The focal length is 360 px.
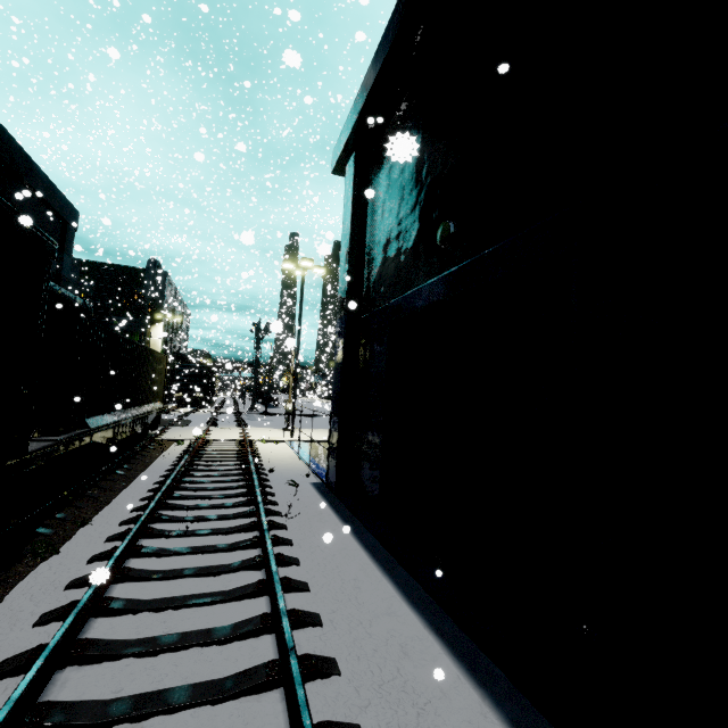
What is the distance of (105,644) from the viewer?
11.9ft

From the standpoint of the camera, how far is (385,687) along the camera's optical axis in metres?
3.47

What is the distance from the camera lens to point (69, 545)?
6.16 m

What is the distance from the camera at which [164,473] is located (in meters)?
10.9

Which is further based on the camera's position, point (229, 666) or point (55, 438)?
point (55, 438)

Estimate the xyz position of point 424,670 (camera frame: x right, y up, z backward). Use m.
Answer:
(0.63, -3.19, -3.79)

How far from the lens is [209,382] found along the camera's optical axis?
160ft

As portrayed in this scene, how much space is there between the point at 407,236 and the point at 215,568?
23.5ft

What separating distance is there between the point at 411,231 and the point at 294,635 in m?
7.26

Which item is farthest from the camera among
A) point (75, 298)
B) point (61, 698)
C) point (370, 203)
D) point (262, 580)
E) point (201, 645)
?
point (75, 298)

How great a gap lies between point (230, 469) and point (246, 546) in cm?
621

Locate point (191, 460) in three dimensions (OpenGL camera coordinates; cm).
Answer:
(-605, -338, -1279)

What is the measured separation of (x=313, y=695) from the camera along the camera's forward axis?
323 cm

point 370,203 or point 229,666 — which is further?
point 370,203

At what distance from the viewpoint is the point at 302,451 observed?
55.1ft

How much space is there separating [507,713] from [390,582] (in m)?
2.37

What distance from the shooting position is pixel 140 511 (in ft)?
25.0

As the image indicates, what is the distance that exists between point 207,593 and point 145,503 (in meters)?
4.52

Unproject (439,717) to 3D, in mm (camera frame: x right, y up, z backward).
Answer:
(675, -3152, -3248)

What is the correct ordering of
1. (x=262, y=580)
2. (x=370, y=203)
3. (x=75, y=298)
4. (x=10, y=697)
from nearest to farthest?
(x=10, y=697)
(x=262, y=580)
(x=370, y=203)
(x=75, y=298)

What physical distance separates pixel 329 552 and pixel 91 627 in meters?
3.44

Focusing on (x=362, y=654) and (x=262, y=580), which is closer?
(x=362, y=654)

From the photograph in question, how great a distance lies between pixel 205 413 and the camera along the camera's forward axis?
35.5 m
